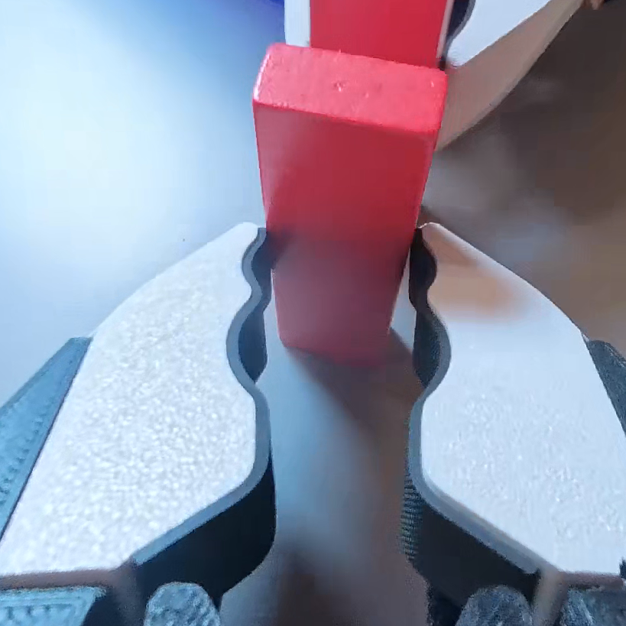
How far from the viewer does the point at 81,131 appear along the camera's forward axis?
20.9 centimetres

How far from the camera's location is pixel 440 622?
142 mm

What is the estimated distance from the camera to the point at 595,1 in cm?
16.3

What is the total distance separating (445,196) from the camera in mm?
196

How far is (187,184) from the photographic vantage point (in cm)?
19.9

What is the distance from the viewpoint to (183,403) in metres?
0.084

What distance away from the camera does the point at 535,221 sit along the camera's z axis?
7.54 inches
